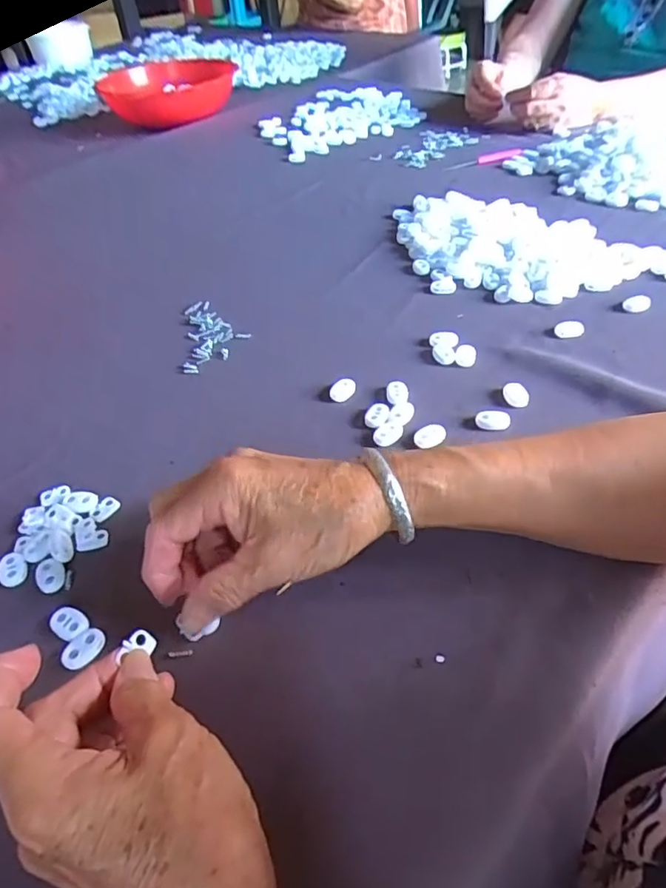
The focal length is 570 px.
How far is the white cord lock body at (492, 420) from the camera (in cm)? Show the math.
Edges: (474, 420), (511, 420)
True size ≈ 2.6 cm
Apparent size = 511 - 474 = 37 px
Distance = focal length · true size / apparent size = 570 · 2.6 / 37 = 40.1 cm
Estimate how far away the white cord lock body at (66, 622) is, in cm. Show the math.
Edges: (53, 633), (82, 612)
True size ≈ 1.9 cm
Apparent size = √((82 - 53)² + (633 - 612)²) = 36 px
Distance = focal length · true size / apparent size = 570 · 1.9 / 36 = 30.1 cm
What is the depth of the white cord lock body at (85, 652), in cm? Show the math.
Edges: (64, 668), (101, 631)
True size ≈ 2.7 cm
Apparent size = √((101 - 64)² + (668 - 631)²) = 52 px
Distance = focal length · true size / apparent size = 570 · 2.7 / 52 = 29.6 cm
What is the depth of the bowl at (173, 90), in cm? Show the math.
Edges: (94, 89), (235, 72)
True size ≈ 23.3 cm
Apparent size = √((235 - 94)² + (89 - 72)²) = 142 px
Distance = focal length · true size / apparent size = 570 · 23.3 / 142 = 93.5 cm
